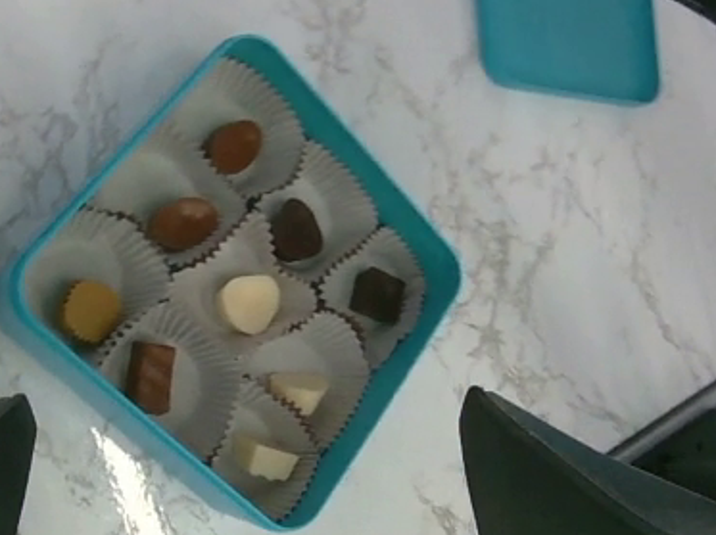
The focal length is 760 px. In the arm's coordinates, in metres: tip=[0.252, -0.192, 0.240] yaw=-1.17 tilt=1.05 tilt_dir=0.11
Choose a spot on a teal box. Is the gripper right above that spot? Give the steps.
Teal box: at (260, 54)
Where the gripper would land: (26, 401)
Offset right in the image ~ 0.099 m
Offset up in the image ~ 0.173 m
Image right, in the arm's axes = (cos(yaw), sin(yaw)) = (cos(-1.17), sin(-1.17)) = (0.390, -0.921)
Image up, in the arm's axes = (-sin(yaw), cos(yaw)) = (0.921, 0.390)
Move = offset right * image right + offset up * image up = 0.099 * (0.390, -0.921) + 0.173 * (0.921, 0.390) = (0.198, -0.024) m
Goal = tip + move = (0.252, -0.192) + (0.198, -0.024) = (0.450, -0.216) m
Distance to move = sqrt(0.198**2 + (-0.024)**2) = 0.199 m
Lined up (within 0.02 m)? 0.199 >= 0.02, so no
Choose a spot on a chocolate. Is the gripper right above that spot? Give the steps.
Chocolate: at (298, 232)
Where the gripper would land: (26, 401)
Offset right in the image ~ 0.139 m
Offset up in the image ~ 0.091 m
Image right, in the arm's axes = (cos(yaw), sin(yaw)) = (cos(-1.17), sin(-1.17)) = (0.390, -0.921)
Image up, in the arm's axes = (-sin(yaw), cos(yaw)) = (0.921, 0.390)
Move = offset right * image right + offset up * image up = 0.139 * (0.390, -0.921) + 0.091 * (0.921, 0.390) = (0.138, -0.093) m
Goal = tip + move = (0.252, -0.192) + (0.138, -0.093) = (0.390, -0.285) m
Distance to move = sqrt(0.138**2 + (-0.093)**2) = 0.166 m
Lined up (within 0.02 m)? 0.166 >= 0.02, so no
